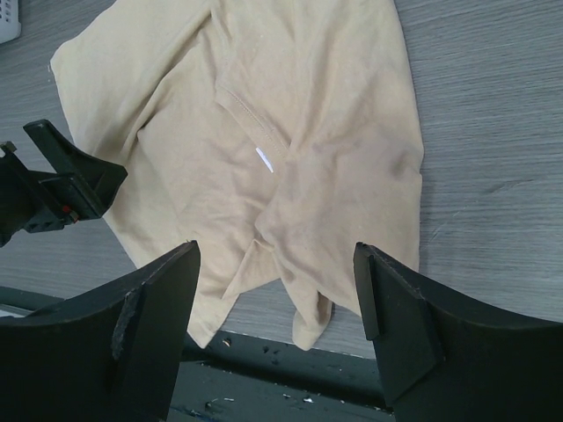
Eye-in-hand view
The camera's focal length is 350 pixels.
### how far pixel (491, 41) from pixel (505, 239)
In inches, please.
5.8in

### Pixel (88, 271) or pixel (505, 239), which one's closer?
pixel (505, 239)

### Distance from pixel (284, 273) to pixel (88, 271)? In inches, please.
12.5in

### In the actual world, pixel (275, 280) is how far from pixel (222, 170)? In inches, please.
5.0in

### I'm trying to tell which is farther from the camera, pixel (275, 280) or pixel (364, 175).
pixel (275, 280)

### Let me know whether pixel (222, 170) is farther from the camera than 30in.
no

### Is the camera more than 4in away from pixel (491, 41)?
yes

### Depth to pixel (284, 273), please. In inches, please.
11.5in

